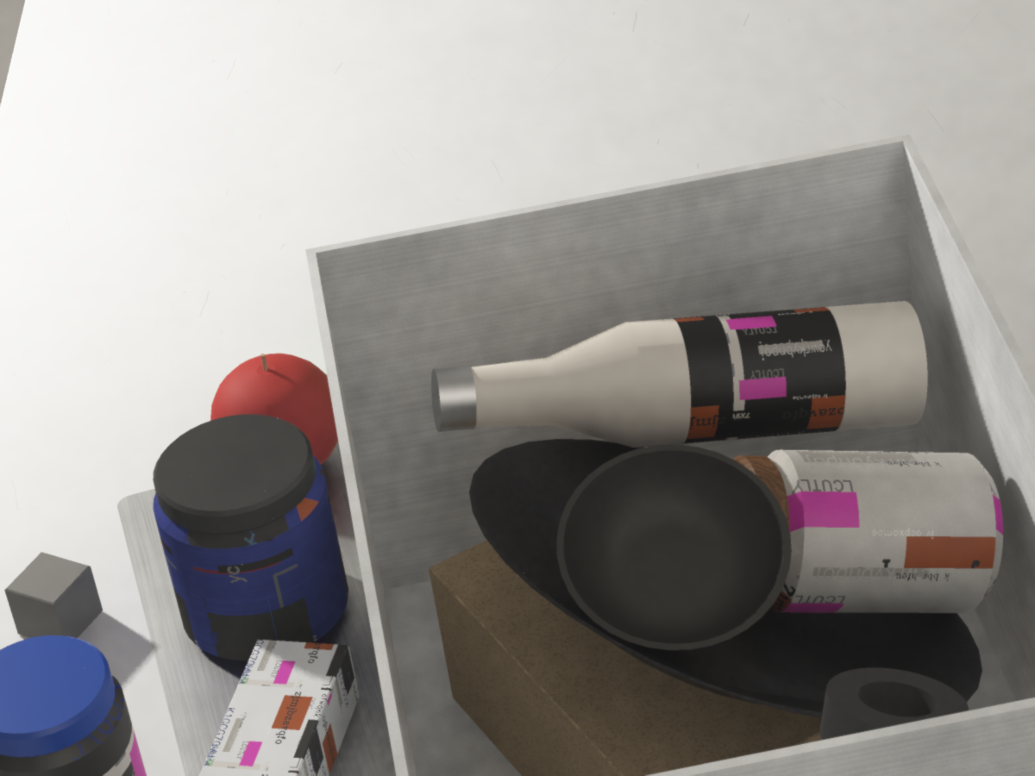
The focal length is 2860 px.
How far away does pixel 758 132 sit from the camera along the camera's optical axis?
182.7cm

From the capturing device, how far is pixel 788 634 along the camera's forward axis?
1.284 m

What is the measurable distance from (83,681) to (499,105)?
67.5cm

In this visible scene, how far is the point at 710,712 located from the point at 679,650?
0.062m

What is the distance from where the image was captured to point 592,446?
1357mm

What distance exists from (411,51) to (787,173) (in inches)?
24.22

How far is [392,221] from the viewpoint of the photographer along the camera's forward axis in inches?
70.75

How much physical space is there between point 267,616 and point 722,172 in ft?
1.061

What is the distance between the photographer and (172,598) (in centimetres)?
153.1

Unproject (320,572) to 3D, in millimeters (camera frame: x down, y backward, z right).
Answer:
(95, -1464, -101)

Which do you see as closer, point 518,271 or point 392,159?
point 518,271

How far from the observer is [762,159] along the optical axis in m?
1.801

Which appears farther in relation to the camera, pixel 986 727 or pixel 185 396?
pixel 185 396

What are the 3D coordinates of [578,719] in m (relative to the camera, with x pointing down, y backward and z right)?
(0.149, -1.287, 0.027)

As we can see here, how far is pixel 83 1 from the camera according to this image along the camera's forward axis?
207.9 centimetres

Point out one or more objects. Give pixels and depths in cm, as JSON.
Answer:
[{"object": "bottle", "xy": [707, 378], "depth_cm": 133.8}]

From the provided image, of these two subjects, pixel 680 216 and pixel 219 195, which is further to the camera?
pixel 219 195

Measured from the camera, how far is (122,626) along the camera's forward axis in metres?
1.518
